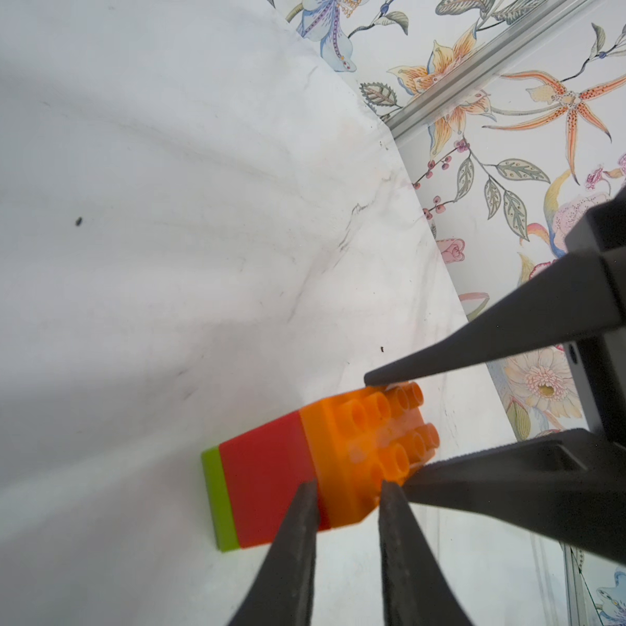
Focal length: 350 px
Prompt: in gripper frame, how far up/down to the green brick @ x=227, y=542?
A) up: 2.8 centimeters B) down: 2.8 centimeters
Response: B

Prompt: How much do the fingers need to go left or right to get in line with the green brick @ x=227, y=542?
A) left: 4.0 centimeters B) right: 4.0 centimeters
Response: A

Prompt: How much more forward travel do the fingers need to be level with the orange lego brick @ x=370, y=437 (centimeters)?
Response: 1.1 centimeters

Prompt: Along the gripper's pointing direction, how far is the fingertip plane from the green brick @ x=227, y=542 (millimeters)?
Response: 7 millimeters

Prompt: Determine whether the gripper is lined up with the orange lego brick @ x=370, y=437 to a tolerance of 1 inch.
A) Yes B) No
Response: A

